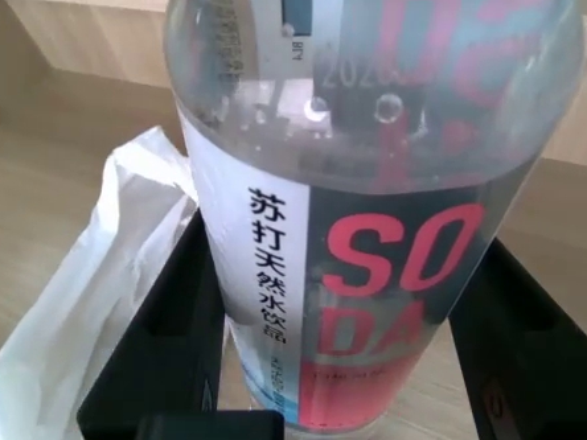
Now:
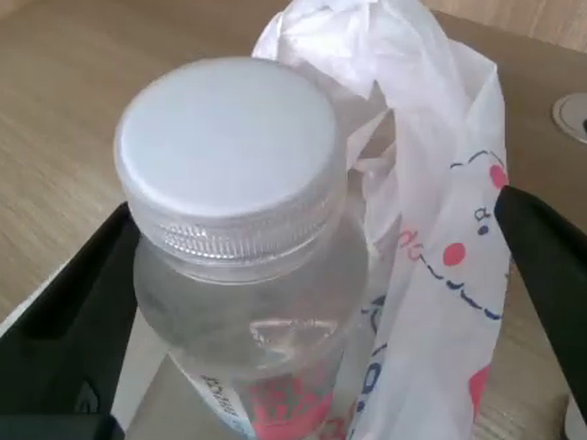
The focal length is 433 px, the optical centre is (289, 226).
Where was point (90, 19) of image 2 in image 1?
[5, 150]
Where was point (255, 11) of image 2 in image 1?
[122, 124]
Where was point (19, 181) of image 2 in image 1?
out of view
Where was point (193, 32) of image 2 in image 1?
[80, 149]
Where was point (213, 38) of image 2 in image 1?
[95, 152]
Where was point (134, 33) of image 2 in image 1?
[39, 157]
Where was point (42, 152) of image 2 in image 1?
out of view
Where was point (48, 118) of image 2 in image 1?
out of view
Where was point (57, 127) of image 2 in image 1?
out of view
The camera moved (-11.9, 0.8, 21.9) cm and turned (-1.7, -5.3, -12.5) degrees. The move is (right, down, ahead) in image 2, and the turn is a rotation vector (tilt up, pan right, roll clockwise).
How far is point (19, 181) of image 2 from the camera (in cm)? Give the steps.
In image 1: out of view, so can't triangulate
Estimated depth ≈ 32.6 cm
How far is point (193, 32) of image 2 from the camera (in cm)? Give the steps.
In image 1: (80, 149)
Lens distortion: small
With the camera's turn undone = (80, 149) rotated by (1.7, 5.3, 12.5) degrees = (148, 101)
Disparity in y = 101 - 32 = 69 px
Pixels from centre = 101 - 226 = -125 px
Depth = (focal length * move down - pixels from centre * move ahead) / disparity = (433 * 0.8 - (-125) * 21.9) / 69 = (346.4 - (-2737.5)) / 69 = 3083.9 / 69 = 44.7 cm
